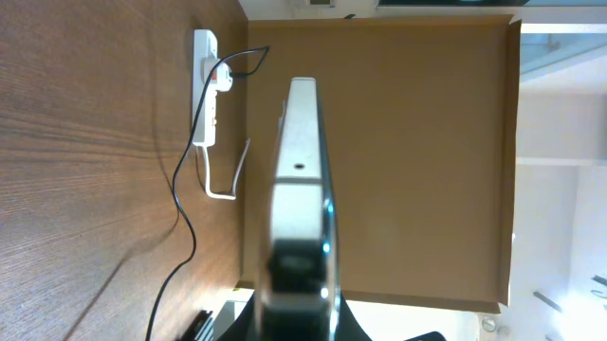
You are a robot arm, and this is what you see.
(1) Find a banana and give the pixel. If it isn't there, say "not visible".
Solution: not visible
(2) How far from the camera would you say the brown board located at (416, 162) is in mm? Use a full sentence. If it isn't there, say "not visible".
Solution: The scene depth at the brown board located at (416, 162) is 895 millimeters.
